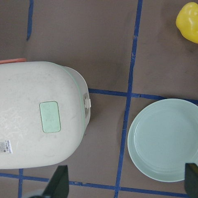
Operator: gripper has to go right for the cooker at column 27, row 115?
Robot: no
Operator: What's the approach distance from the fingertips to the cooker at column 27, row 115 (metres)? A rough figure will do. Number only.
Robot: 0.11
